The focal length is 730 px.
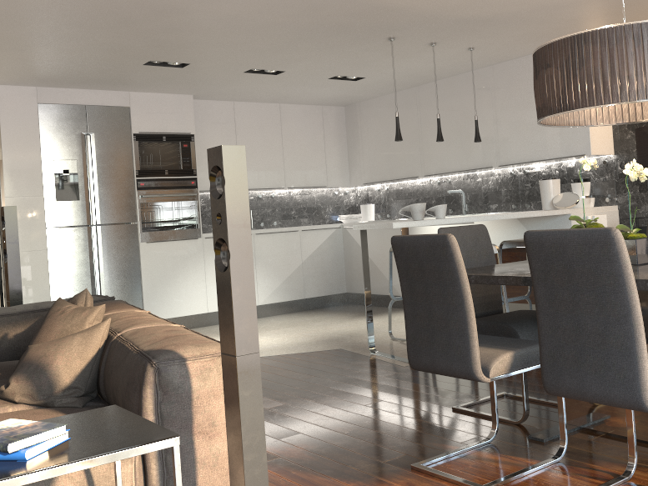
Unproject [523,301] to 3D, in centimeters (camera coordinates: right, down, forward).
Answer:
(184, 54, 671)

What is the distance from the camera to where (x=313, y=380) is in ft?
16.1

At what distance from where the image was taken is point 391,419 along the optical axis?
3.80 m

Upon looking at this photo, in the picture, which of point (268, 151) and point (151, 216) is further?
point (268, 151)

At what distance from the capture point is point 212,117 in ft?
27.4

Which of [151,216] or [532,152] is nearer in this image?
[532,152]

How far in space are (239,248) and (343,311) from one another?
6449 mm

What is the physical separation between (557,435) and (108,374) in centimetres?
193

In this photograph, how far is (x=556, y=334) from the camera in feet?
7.77

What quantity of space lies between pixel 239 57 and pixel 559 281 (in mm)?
4584

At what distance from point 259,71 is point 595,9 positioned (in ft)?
10.4

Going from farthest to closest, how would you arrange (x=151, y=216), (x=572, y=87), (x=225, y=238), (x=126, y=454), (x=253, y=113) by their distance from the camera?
(x=253, y=113) → (x=151, y=216) → (x=572, y=87) → (x=225, y=238) → (x=126, y=454)

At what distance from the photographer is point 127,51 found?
5895mm

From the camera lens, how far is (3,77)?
6.63 metres

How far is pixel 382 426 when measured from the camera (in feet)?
12.1

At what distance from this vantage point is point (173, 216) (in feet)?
25.7

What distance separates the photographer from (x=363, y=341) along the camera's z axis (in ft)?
20.6

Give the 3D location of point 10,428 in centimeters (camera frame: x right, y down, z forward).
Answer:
(-73, 43, 179)

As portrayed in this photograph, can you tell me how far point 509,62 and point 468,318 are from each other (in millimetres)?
4977

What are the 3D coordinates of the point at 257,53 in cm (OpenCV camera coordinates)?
(-56, -161, 621)

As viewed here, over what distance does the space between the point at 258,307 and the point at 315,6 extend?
4251mm

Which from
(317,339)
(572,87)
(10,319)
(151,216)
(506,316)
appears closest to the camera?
(572,87)

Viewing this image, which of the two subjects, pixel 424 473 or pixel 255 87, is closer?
pixel 424 473
